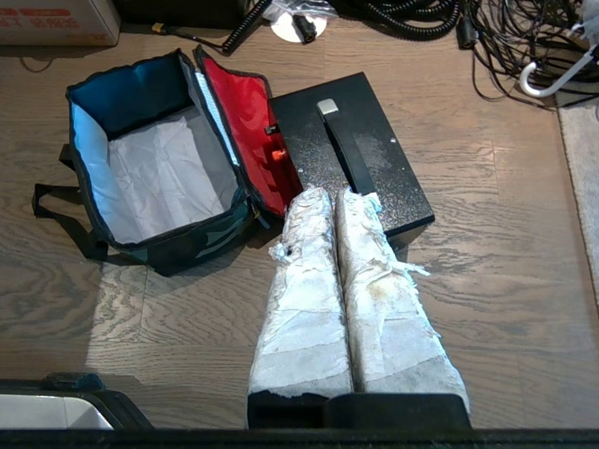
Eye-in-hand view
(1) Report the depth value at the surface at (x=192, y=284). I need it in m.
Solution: 0.685 m
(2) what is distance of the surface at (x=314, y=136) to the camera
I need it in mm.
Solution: 615 mm
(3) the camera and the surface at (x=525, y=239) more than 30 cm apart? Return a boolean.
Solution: true
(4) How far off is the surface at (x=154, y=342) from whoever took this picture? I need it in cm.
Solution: 65.5 cm
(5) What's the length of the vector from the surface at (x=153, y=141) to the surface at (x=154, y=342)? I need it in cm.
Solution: 36.9 cm
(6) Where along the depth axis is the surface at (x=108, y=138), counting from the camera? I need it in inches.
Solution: 30.0 in
